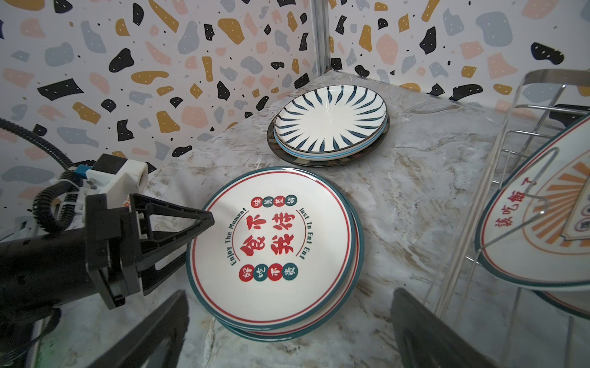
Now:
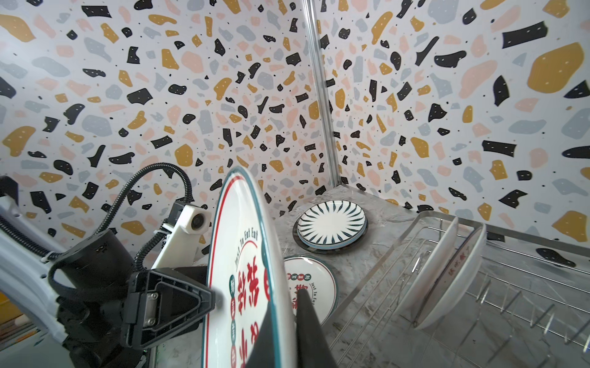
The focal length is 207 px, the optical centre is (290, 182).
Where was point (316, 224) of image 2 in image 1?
[305, 124]
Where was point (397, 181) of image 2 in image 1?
[430, 49]
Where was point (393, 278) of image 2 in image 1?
[440, 197]
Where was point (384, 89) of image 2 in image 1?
out of view
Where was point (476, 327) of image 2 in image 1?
out of view
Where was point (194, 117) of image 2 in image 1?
out of view
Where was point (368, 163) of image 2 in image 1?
[382, 22]
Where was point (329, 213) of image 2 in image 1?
[323, 106]
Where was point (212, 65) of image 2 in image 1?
out of view
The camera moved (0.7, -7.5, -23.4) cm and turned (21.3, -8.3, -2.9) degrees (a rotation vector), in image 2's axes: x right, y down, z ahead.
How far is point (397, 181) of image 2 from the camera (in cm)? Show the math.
Match in image 1: (430, 49)
Lens distortion: small, but non-square pixels can throw off triangulation
Depth by eye ≈ 67.0 cm
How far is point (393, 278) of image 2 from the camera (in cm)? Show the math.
Match in image 1: (440, 197)
Lens distortion: small
With the camera's turn undone = (440, 197) rotated by (-21.3, 8.3, 2.9) degrees = (512, 300)
Parallax in x = 512 - 393 = 119 px
Pixels from centre = 512 - 290 = 222 px
Depth = (focal length · move right - pixels from centre · move ahead) / parallax = (207 · 0.7 - 222 · (-23.4)) / 119 = (144.9 - (-5194.8)) / 119 = 5339.7 / 119 = 44.9 cm
